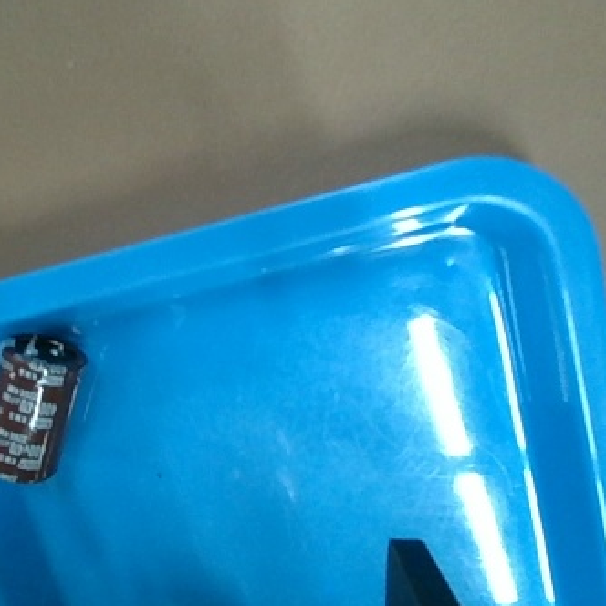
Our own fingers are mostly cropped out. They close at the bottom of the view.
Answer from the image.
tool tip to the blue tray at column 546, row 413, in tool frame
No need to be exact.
right 5 inches, up 1 inch, forward 3 inches
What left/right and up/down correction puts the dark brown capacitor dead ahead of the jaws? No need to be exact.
left 2 inches, up 1 inch
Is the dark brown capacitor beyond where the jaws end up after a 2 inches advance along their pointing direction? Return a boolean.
true
